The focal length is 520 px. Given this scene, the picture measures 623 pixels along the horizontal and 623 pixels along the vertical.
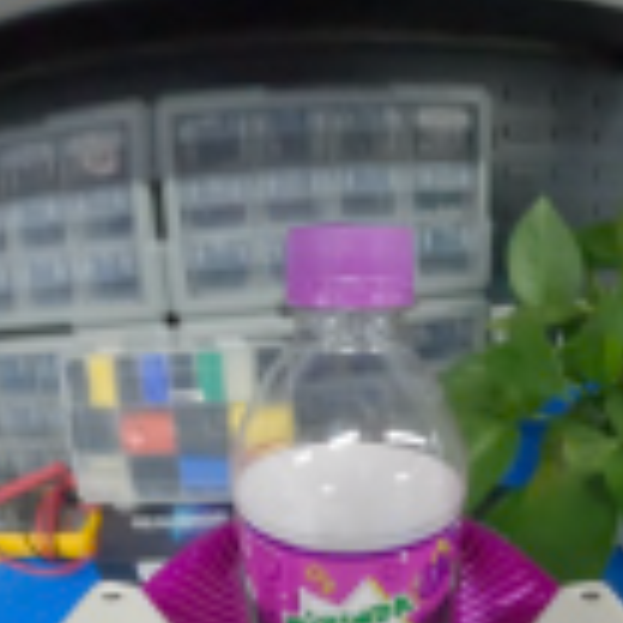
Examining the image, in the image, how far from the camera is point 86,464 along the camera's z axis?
1.328ft

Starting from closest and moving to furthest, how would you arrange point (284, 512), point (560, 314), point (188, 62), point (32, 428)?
point (284, 512) → point (560, 314) → point (32, 428) → point (188, 62)

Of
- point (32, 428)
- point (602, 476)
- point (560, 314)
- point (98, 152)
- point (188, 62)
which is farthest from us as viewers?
point (188, 62)

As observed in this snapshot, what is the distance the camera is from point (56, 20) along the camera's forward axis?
27.4cm

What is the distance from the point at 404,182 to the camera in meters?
0.42

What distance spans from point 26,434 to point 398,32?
1.885 ft

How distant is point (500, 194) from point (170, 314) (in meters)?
0.41

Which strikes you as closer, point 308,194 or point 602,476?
point 602,476

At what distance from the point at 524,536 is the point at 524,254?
16.7 cm

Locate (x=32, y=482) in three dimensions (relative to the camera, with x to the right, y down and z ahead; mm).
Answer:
(-266, 161, 427)

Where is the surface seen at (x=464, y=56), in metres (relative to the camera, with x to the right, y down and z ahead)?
(0.173, -0.294, 0.536)

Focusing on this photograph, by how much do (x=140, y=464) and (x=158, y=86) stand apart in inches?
15.14

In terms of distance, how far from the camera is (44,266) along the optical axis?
413 millimetres

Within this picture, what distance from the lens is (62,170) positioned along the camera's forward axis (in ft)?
1.27

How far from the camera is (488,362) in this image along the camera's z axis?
285 mm

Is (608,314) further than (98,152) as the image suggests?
No

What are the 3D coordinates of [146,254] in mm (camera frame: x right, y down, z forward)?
(-135, -46, 414)

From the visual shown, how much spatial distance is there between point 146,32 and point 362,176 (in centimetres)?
22.9

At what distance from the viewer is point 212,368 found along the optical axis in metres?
0.41

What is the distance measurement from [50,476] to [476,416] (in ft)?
1.25

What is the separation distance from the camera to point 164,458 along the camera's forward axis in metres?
0.41

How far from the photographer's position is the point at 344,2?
33.5cm
